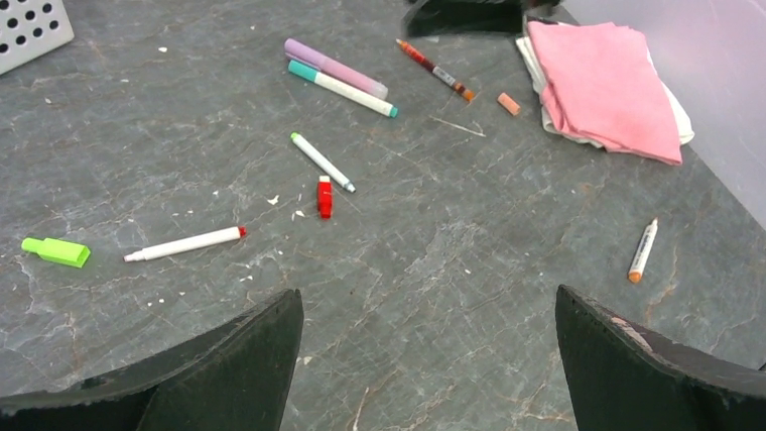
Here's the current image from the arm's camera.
Query: how far ahead along the gripper direction is the green cap at (57, 251)
Measure in cm.
Result: 10.3 cm
Query: Determine how far the end effector tips are from the white pen at (303, 145). Measure in cm.
Result: 30.7 cm
Query: In which lateral direction, left or right, does the green cap at (57, 251) sit relative to the gripper?
Result: Left
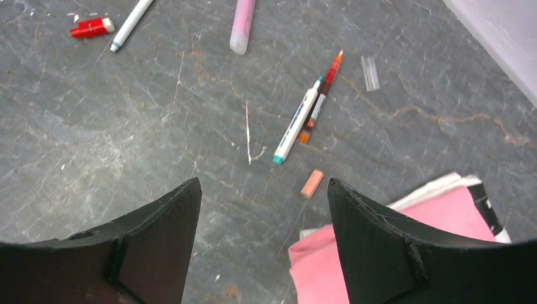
Query: how far ahead along the gripper direction is the red-orange pen at (304, 135)
Measure in cm.
Result: 12.3 cm
Query: Determine how far the end effector tips are from the red cap at (94, 28). Measure in cm.
Result: 26.2 cm
Query: In which lateral direction, left or right, does the red-orange pen at (304, 135) sit relative to the gripper?
Result: Right
